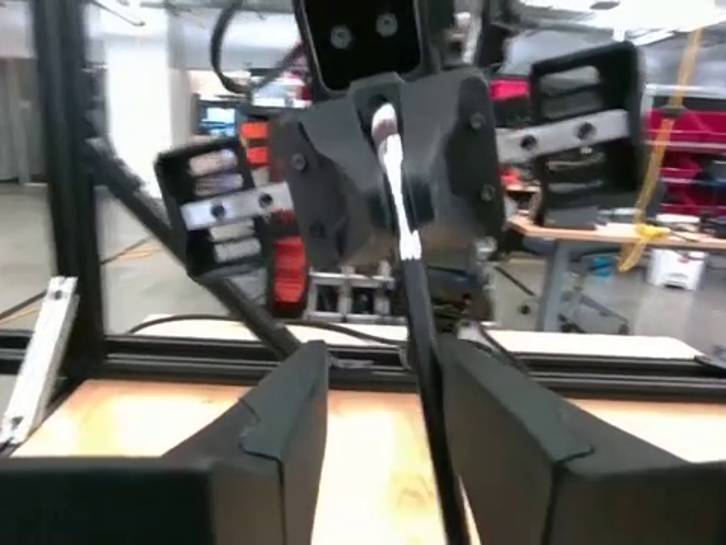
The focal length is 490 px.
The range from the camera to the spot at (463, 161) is 0.171 metres.
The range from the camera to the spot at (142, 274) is 3.390 metres.
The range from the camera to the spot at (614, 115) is 0.181 metres.
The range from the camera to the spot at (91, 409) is 0.430 metres.
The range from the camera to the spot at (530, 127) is 0.186 metres.
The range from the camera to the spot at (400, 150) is 0.142 metres.
